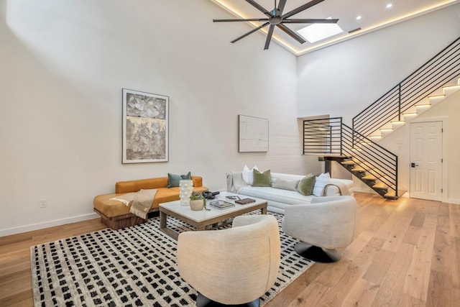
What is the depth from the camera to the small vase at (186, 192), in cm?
315.4
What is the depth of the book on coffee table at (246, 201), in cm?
335.5
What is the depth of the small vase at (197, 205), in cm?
291.6
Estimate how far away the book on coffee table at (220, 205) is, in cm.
316.5
